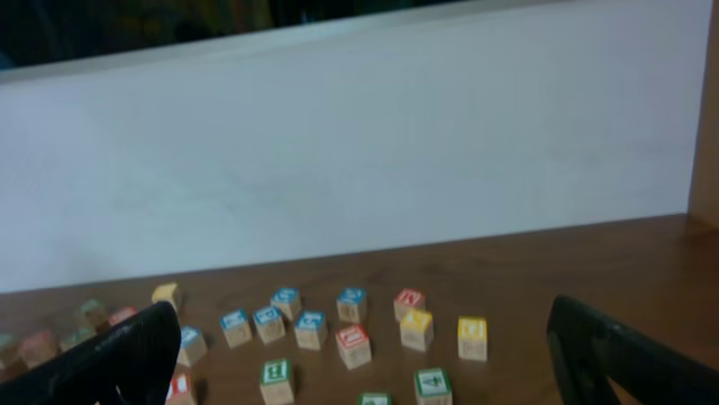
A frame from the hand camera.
Input: Please report the distance between the lens and the yellow block at <473, 325>. (in millimetres)
Output: 403
